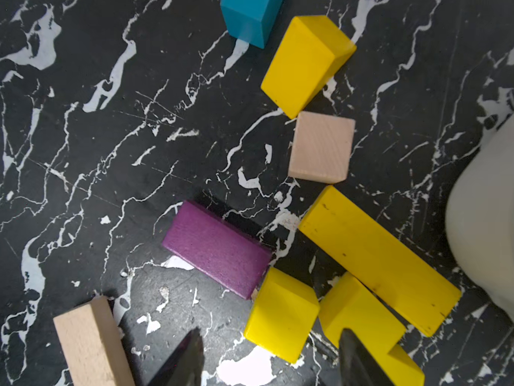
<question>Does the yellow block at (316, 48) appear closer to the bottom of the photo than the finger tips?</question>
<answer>No.</answer>
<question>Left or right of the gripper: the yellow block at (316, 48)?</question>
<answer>Right.</answer>
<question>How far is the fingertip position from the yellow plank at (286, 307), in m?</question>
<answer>0.032 meters.</answer>
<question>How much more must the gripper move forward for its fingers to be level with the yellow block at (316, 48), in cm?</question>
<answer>8.4 centimeters.</answer>
